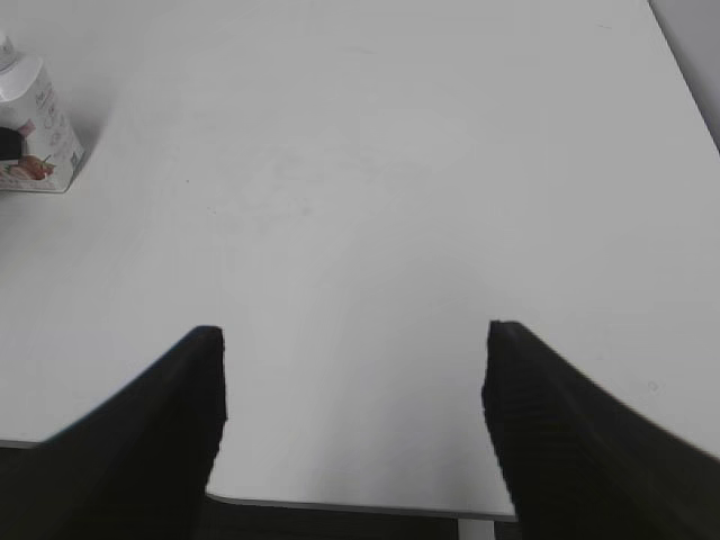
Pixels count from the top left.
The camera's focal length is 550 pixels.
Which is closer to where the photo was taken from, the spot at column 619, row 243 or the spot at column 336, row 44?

The spot at column 619, row 243

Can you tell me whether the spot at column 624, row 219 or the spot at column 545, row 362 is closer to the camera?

The spot at column 545, row 362

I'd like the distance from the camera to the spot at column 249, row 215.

44.8 cm

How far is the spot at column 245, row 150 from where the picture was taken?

49.3 cm

